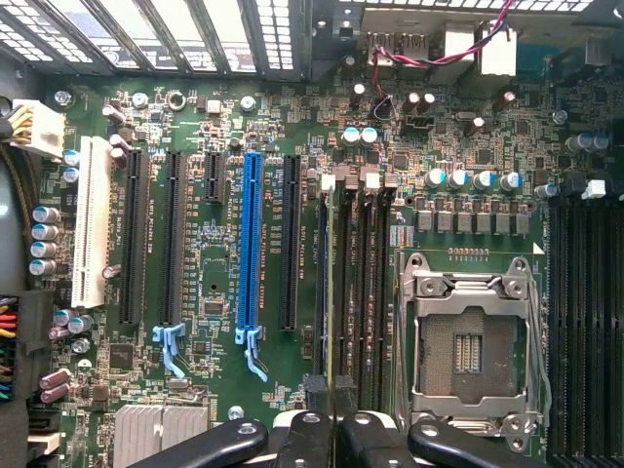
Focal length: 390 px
Give an estimate of the distance between the point at <239, 317> and the point at <421, 125>. (in centimeters) about 13.8 cm
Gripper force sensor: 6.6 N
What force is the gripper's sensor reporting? The gripper's force sensor reports 6.6 N.
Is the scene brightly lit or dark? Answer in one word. Bright
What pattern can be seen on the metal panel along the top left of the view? It has a grid of small holes with light showing through them.
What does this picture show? It shows a robot's gripper over the inside of a computer, with a green circuit board full of slots, an empty-looking processor socket and various components.
